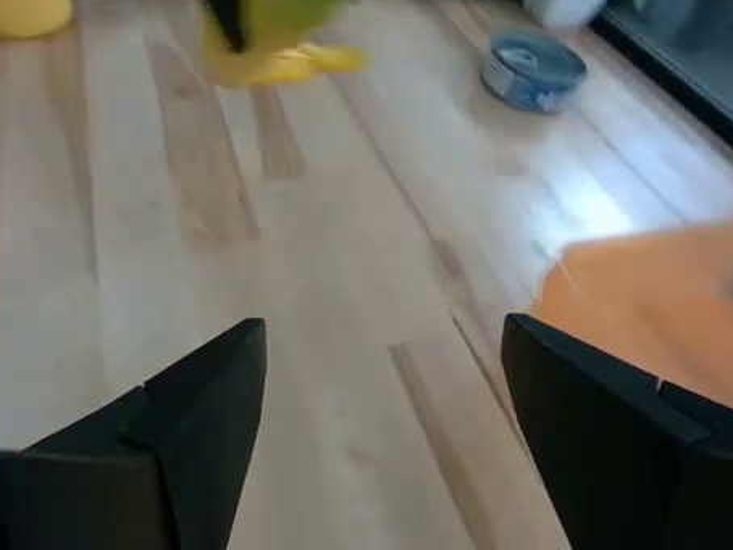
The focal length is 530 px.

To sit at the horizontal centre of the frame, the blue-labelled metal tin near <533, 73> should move left.
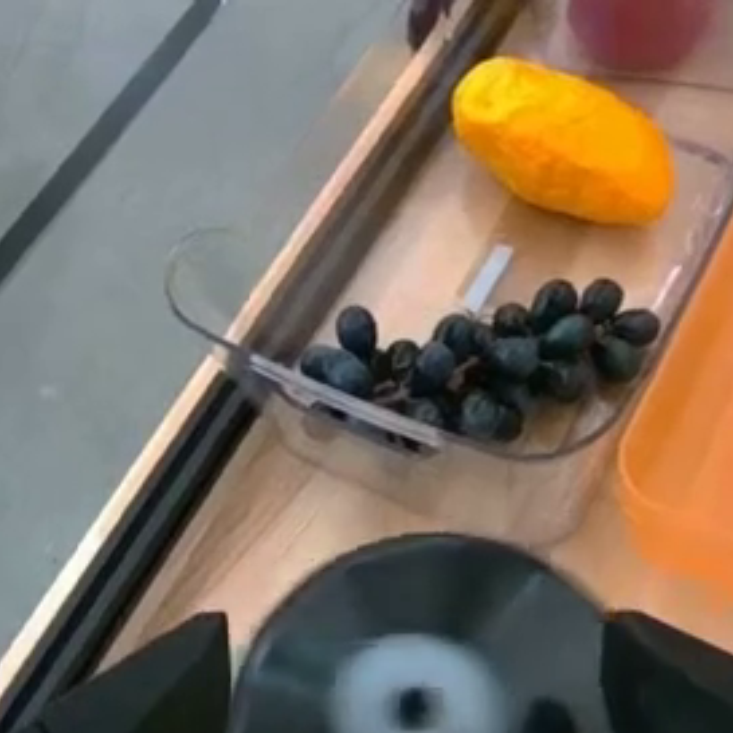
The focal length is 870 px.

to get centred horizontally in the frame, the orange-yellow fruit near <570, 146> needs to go left.
